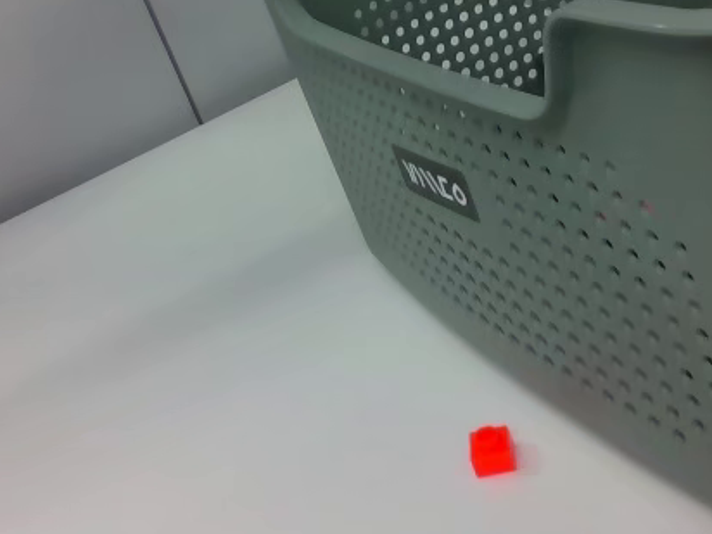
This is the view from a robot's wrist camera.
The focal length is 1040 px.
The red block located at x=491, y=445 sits 40 cm from the camera.
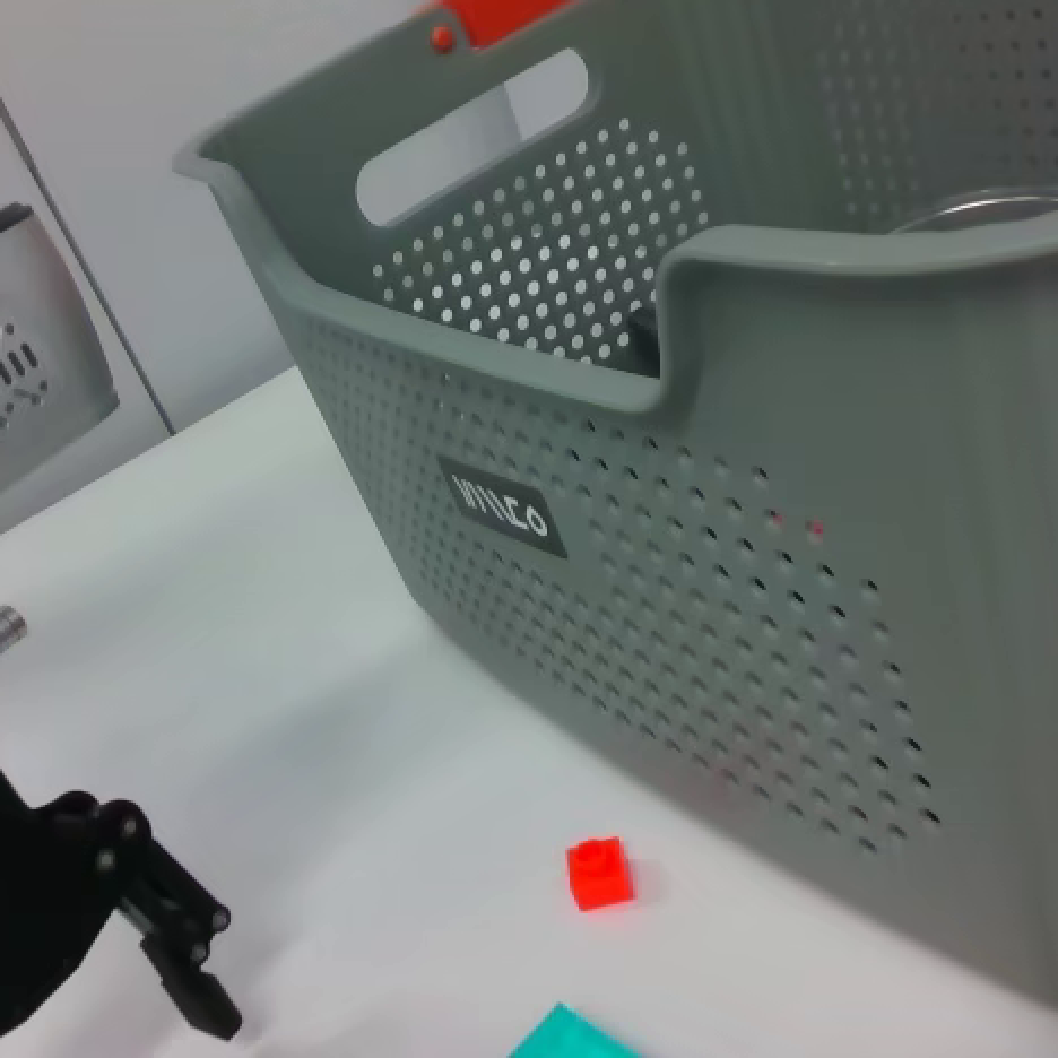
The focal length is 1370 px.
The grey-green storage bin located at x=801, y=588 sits 27 cm from the camera.
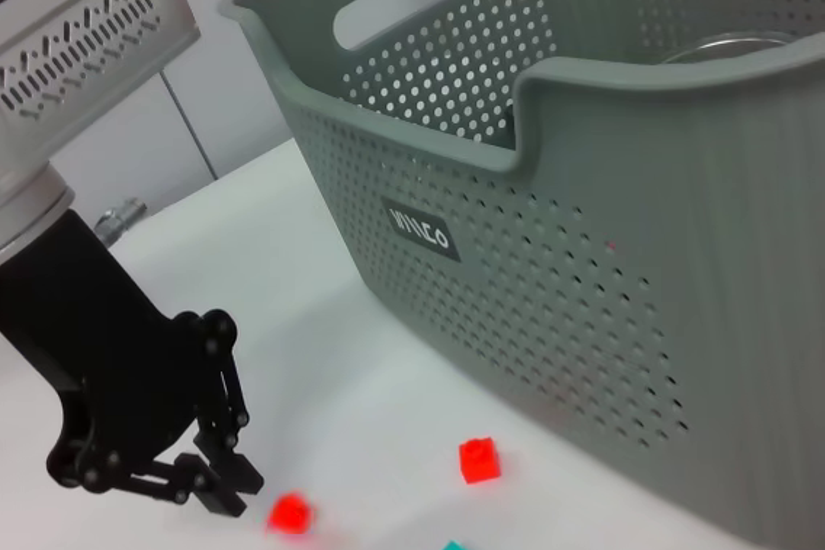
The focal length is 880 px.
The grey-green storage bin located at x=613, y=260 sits 27 cm from the camera.
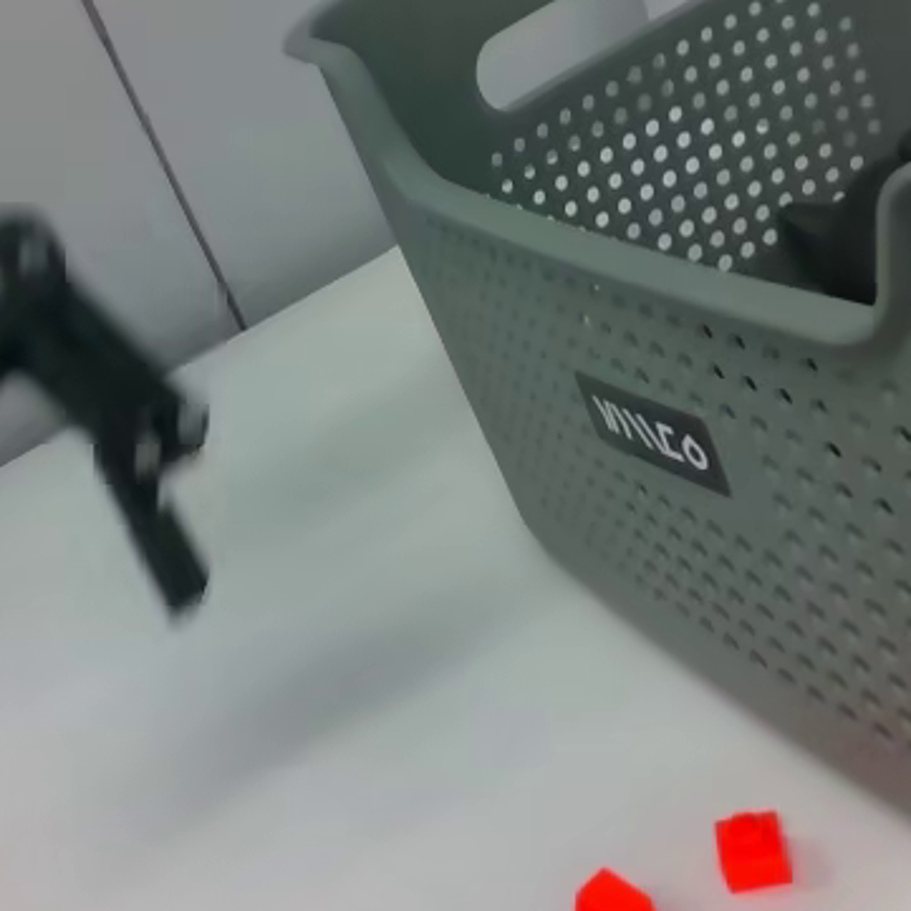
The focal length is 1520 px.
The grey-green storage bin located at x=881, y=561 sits 31 cm from the camera.
